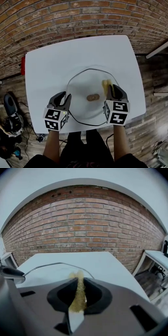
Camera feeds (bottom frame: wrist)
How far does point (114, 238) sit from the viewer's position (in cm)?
52.3

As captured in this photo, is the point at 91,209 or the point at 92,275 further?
the point at 91,209

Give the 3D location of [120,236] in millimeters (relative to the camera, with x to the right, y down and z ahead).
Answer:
(428, -186, 509)

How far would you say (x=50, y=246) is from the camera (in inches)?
20.91

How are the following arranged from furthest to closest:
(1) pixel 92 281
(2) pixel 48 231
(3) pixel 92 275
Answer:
(2) pixel 48 231
(3) pixel 92 275
(1) pixel 92 281

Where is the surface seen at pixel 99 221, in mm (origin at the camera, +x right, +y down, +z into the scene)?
(162, -309, 446)

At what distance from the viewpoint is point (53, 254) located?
427 mm

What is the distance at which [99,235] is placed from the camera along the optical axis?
504 mm

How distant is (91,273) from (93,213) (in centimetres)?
51.5

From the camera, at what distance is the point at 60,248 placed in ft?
1.80

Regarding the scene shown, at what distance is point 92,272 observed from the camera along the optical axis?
0.24 m

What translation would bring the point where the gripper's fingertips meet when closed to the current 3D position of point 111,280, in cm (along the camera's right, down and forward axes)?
(13.4, 7.2, 8.3)

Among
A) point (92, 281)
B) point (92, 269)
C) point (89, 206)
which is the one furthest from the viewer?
point (89, 206)

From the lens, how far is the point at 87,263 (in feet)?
1.03

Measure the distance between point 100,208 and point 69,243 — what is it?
48.3 cm

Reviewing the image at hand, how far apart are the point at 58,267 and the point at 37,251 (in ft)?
1.94

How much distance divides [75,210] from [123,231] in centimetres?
57.8

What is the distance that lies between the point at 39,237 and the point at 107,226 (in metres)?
0.80

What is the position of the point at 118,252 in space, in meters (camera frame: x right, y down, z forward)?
(0.461, 0.010, 0.597)

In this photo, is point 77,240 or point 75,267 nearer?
point 75,267

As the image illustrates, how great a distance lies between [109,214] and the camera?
415 millimetres

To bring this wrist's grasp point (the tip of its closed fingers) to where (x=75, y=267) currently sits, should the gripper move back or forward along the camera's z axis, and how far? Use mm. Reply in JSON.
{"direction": "forward", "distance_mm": 172}

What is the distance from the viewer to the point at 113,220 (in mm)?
440

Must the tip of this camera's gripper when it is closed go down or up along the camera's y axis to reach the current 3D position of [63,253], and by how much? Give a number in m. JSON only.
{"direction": "up", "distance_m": 0.041}

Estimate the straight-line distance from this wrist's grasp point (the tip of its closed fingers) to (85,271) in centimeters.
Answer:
15.3

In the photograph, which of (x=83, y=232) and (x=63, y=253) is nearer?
(x=63, y=253)

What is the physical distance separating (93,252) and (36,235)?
0.71 m
